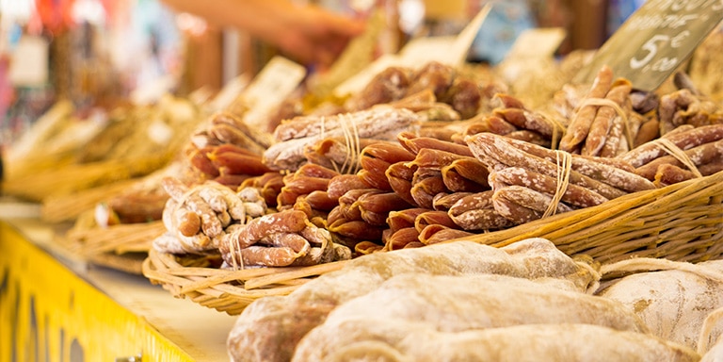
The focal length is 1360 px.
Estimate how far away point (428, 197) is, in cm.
113.4
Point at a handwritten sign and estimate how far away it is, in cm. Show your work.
Location: (419, 55)
Edges: (334, 90), (489, 11)
Span in pixels = sqrt((489 - 334)**2 + (90 - 11)**2) = 174 px
Real span ~ 22.4 cm
Depth = focal length * real span / span in pixels = 1360 * 22.4 / 174 = 175.1 cm
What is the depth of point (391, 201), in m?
1.158
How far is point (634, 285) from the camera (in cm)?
109.7
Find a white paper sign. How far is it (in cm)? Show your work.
Location: (270, 90)
Edges: (245, 122), (292, 61)
Span in pixels = sqrt((292 - 245)**2 + (122 - 61)**2) = 77 px
Real span ~ 10.4 cm
Depth = focal length * real span / span in pixels = 1360 * 10.4 / 77 = 183.7 cm
